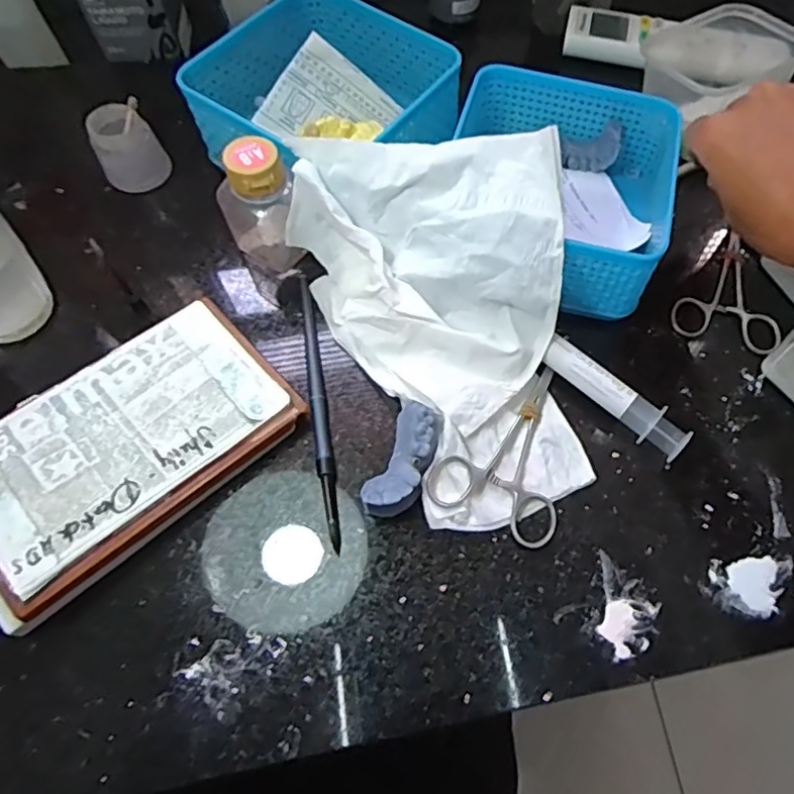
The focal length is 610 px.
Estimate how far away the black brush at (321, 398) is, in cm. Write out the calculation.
Opposite edges: (305, 278), (335, 554)
Real span across the view ≈ 15.5 cm
Span in pixels = sqrt((335 - 305)^2 + (554 - 278)^2) = 278 px
Depth = focal length * real span / span in pixels = 610 * 15.5 / 278 = 34.0 cm
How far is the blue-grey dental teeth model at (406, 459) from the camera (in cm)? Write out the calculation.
Opposite edges: (431, 408), (378, 518)
Real span across the view ≈ 6.4 cm
Span in pixels = sqrt((431 - 378)^2 + (518 - 408)^2) = 122 px
Depth = focal length * real span / span in pixels = 610 * 6.4 / 122 = 32.0 cm
